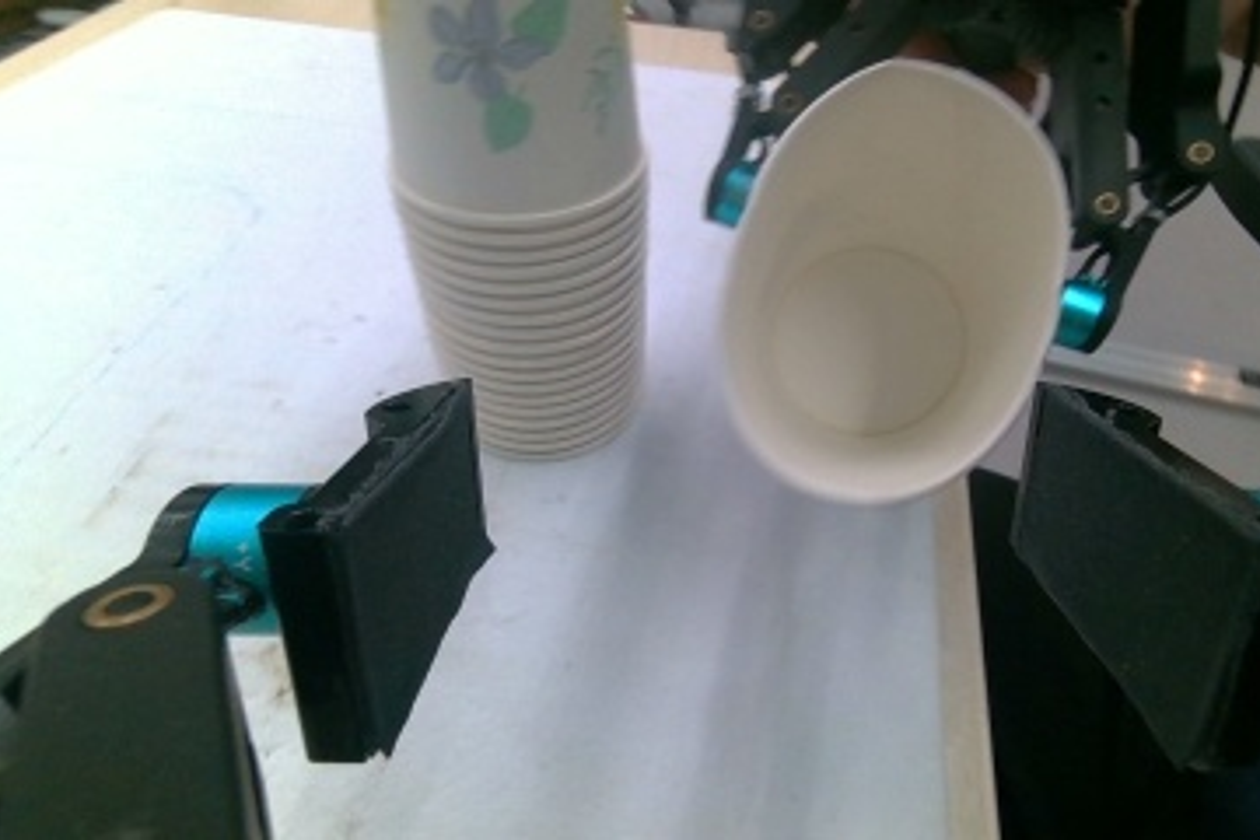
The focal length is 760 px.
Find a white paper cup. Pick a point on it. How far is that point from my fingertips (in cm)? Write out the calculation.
Where the fingertips would meet: at (747, 469), depth ≈ 11.4 cm
White paper cup: at (901, 250), depth ≈ 15.5 cm
Forward = object depth − fingertip depth = 15.5 − 11.4 = 4.1 cm
Right of the fingertips ≈ 3.5 cm
Down from the fingertips ≈ -4.2 cm
Total distance = √(forward² + right² + down²) = √(4.1² + 3.5² + (-4.2)²) = 6.8 cm
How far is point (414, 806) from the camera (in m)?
0.184
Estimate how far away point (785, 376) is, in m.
0.159
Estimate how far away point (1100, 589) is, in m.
0.089
